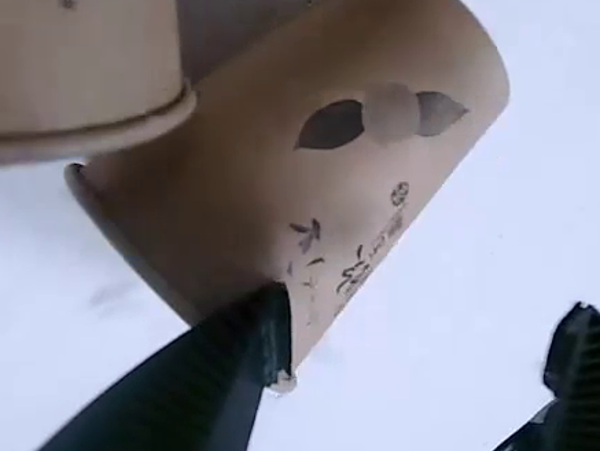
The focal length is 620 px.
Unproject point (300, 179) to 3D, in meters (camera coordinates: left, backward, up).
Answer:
(0.000, -0.125, 0.009)

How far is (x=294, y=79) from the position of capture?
0.418 feet

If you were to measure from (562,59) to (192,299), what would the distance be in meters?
0.23

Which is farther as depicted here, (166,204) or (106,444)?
(166,204)

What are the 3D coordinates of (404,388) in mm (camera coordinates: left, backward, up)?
(-63, -385, -98)

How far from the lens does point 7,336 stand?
18.3cm

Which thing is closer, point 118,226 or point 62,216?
point 118,226

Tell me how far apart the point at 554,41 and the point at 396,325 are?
0.521 ft

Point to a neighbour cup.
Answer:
[13, 8]

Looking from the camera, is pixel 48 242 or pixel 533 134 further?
pixel 533 134

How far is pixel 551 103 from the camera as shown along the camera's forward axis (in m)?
0.30

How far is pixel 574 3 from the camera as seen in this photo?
0.27 metres

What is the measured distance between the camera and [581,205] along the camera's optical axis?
0.38 metres

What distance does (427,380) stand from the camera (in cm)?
39.9

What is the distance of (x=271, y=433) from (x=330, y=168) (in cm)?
22.0

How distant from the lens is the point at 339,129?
0.13m

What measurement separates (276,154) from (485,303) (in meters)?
0.29

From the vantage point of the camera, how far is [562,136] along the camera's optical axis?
32.6 centimetres
